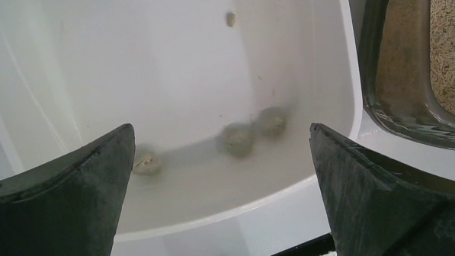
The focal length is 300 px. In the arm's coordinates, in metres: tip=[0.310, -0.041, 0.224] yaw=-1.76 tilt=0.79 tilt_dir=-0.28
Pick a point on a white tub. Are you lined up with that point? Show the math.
White tub: at (118, 40)
Where the gripper would land if it went straight down: (207, 94)
Offset right in the image ≈ -0.101 m
Offset up in the image ≈ 0.063 m
Image right, in the arm's axes = (cos(yaw), sin(yaw)) = (cos(-1.76), sin(-1.76)) = (-0.188, -0.982)
Image up, in the arm's axes = (-sin(yaw), cos(yaw)) = (0.982, -0.188)
Move = offset right × image right + offset up × image up = -0.101 × (-0.188, -0.982) + 0.063 × (0.982, -0.188) = (0.081, 0.087) m
Target = tip + move = (0.310, -0.041) + (0.081, 0.087) = (0.391, 0.046) m
Distance to move = √(0.081² + 0.087²) = 0.119 m
Lined up (within 0.02 m)? 0.119 ≥ 0.02, so no
